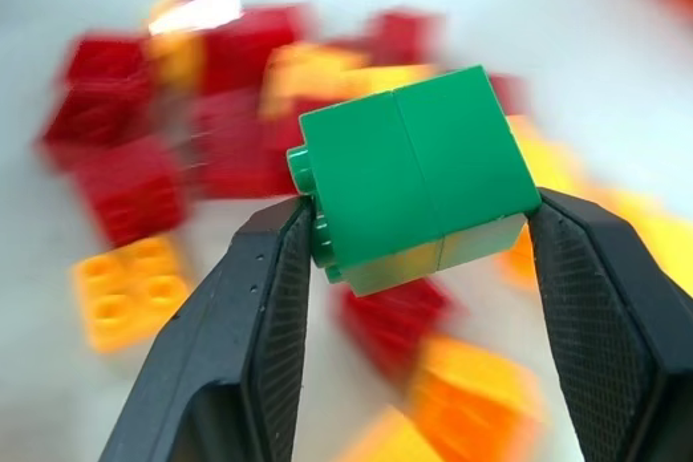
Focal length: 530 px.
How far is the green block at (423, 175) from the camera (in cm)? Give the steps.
Physical size ≈ 3.9 cm
Edge pixels: (316, 211), (516, 145)
Size in pixels = √((516 − 316)² + (211 − 145)²) = 211 px
Distance = focal length × physical size ÷ size in pixels = 530 × 3.9 ÷ 211 = 9.8 cm
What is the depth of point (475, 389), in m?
0.151
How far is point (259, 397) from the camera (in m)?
0.060
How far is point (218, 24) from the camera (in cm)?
21.8
